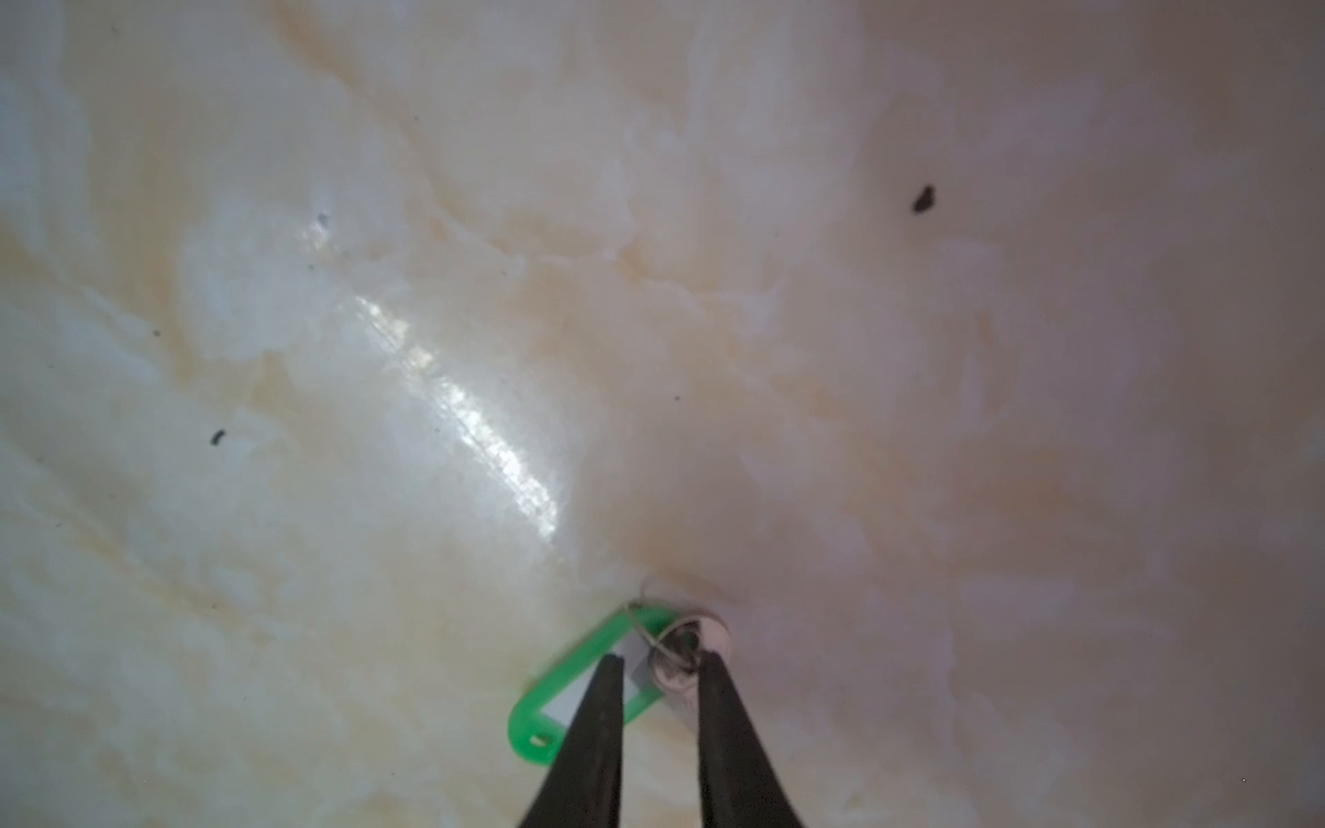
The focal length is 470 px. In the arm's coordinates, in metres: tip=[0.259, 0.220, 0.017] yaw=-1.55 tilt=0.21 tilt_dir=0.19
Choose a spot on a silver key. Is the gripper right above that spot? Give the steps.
Silver key: pixel (685, 649)
Going straight down, the gripper lands at: (654, 654)
Error right in the image ≈ 0.007 m
Error up in the image ≈ 0.002 m
Image right, in the arm's axes = (cos(yaw), sin(yaw)) = (cos(-1.55), sin(-1.55)) = (0.021, -1.000)
Image up, in the arm's axes = (-sin(yaw), cos(yaw)) = (1.000, 0.021)
Move = error right · image right + error up · image up = 0.007 · (0.021, -1.000) + 0.002 · (1.000, 0.021) = (0.002, -0.007) m
Goal = tip + move = (0.259, 0.220) + (0.002, -0.007) = (0.261, 0.213) m
Length of the move = √(0.002² + (-0.007)²) = 0.007 m
Lined up (within 0.02 m)? 0.007 < 0.02, so yes
